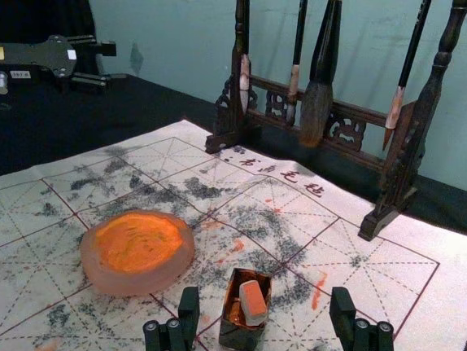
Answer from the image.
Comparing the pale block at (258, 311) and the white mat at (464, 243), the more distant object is the white mat.
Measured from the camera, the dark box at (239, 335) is 19.6 centimeters away.
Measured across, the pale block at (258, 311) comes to 1.4 centimeters.
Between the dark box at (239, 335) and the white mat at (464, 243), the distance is 23.8 centimeters.
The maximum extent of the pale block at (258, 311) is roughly 2.5 centimeters.
